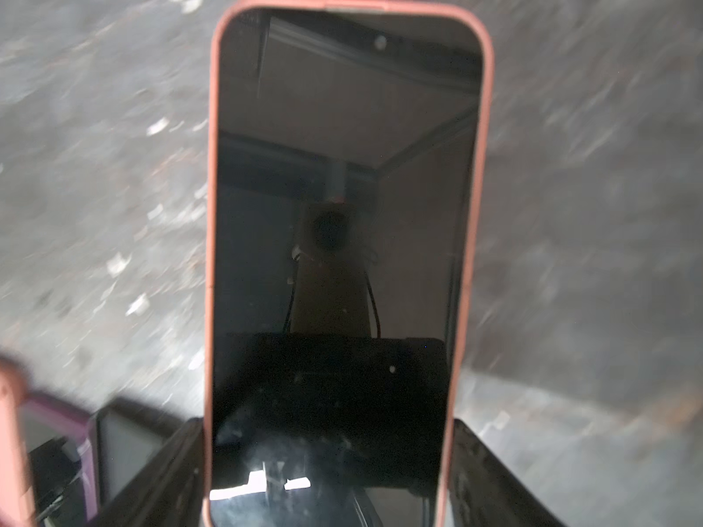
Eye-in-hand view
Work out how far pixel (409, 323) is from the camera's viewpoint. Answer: 8.7 centimeters.
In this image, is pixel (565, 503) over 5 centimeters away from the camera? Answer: Yes.
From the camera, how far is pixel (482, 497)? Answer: 7.9 centimeters.
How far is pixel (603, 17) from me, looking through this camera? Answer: 9.3 centimeters.
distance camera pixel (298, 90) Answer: 8.0 centimeters.
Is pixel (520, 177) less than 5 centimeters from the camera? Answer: No.
